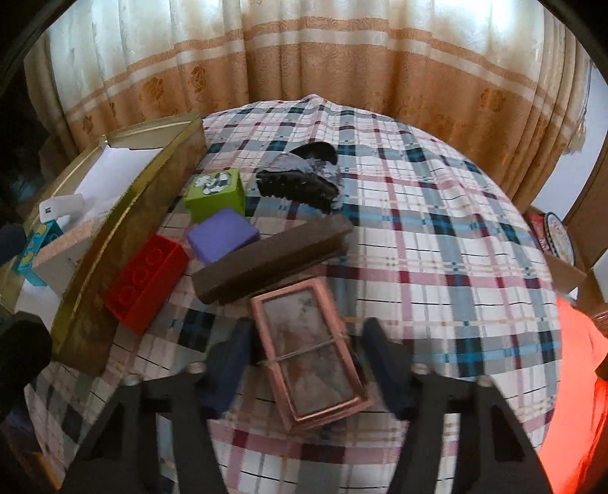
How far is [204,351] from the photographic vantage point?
117mm

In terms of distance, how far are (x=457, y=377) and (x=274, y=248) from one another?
128 millimetres

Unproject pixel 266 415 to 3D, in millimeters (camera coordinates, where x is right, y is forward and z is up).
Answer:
(-20, 97, -76)

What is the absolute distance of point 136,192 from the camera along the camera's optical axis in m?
0.137

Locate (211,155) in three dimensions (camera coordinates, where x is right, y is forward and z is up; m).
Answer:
(-0.114, 0.242, 0.127)

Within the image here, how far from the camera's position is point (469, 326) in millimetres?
115

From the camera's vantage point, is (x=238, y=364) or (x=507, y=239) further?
(x=507, y=239)

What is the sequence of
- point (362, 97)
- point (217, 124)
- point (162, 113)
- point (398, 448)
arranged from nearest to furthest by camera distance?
point (398, 448), point (217, 124), point (362, 97), point (162, 113)

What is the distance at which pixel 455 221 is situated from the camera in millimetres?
168

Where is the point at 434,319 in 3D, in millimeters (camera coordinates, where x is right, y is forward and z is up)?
(77, 122, -34)

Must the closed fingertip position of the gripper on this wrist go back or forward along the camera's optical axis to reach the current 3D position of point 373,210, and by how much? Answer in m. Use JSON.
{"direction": "forward", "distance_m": 0.049}

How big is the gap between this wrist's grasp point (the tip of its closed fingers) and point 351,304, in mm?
28

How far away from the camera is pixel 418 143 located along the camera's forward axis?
0.234 meters

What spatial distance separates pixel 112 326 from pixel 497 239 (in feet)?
1.003

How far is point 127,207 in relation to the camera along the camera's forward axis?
0.423 feet

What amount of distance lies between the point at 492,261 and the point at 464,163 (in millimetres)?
153

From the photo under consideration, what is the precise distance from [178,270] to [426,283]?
164mm

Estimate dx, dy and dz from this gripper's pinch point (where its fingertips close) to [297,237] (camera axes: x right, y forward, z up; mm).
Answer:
(-6, 4, 50)

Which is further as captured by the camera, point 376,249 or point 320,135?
point 320,135

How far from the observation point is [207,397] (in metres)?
0.062

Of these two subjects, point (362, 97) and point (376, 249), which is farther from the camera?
point (362, 97)

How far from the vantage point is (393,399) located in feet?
0.222

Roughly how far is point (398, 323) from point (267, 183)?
13.8 cm

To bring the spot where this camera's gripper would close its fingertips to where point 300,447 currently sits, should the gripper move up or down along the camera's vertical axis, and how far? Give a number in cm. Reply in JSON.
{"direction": "down", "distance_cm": 5.2}

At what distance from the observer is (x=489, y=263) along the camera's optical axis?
13.9 cm

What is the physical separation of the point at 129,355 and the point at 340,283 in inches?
5.79

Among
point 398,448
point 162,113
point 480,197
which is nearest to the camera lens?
point 398,448
